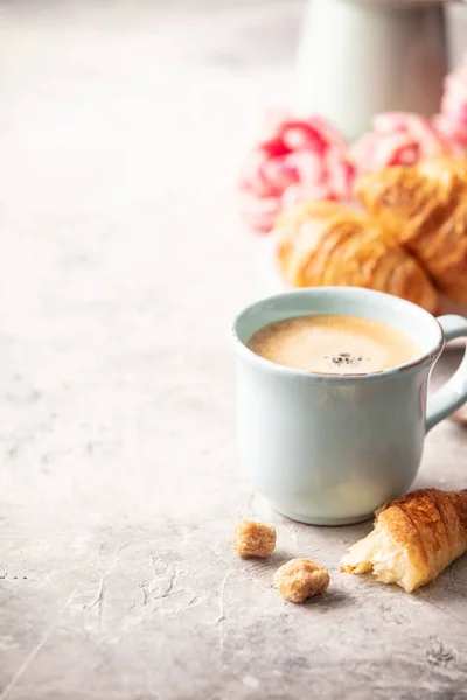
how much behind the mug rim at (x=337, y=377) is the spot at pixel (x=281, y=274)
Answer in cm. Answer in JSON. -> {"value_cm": 19.2}
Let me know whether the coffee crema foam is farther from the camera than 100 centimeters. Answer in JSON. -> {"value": false}
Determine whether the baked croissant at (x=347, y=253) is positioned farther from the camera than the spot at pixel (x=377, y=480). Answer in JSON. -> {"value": true}
